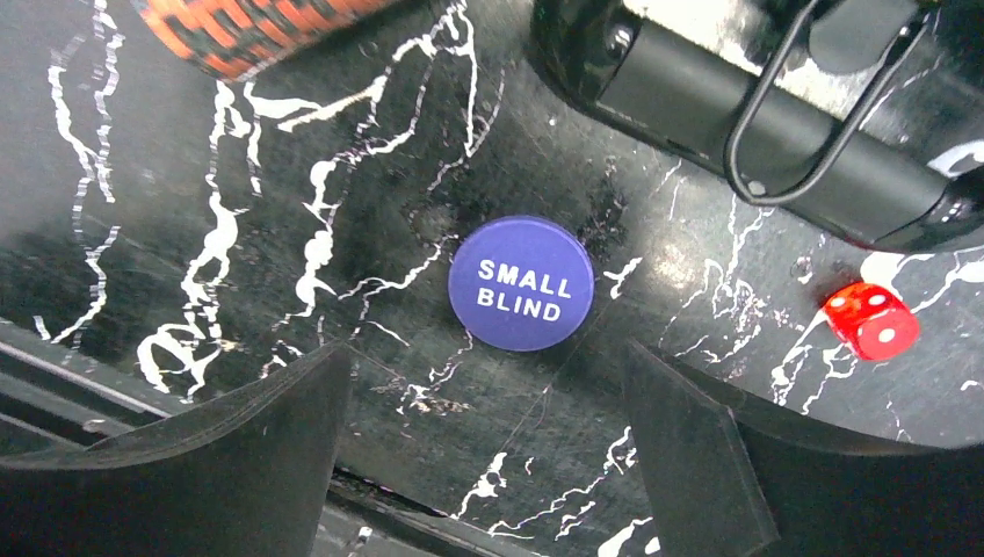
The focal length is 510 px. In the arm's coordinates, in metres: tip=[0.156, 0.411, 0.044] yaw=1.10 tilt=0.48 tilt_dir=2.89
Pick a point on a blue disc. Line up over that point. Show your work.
Blue disc: pixel (520, 282)
Going straight down, the gripper lands at: (476, 308)
Offset right in the image ≈ 0.015 m
Offset up in the image ≈ 0.010 m
Image right, in the arm's axes = (cos(yaw), sin(yaw)) = (cos(1.10), sin(1.10)) = (0.454, 0.891)
Image up, in the arm's axes = (-sin(yaw), cos(yaw)) = (-0.891, 0.454)
Move = offset right × image right + offset up × image up = 0.015 × (0.454, 0.891) + 0.010 × (-0.891, 0.454) = (-0.002, 0.018) m
Target = tip + move = (0.156, 0.411) + (-0.002, 0.018) = (0.154, 0.429) m
Length of the move = √((-0.002)² + 0.018²) = 0.018 m
Lined up already (within 0.02 m)? 0.018 < 0.02, so yes
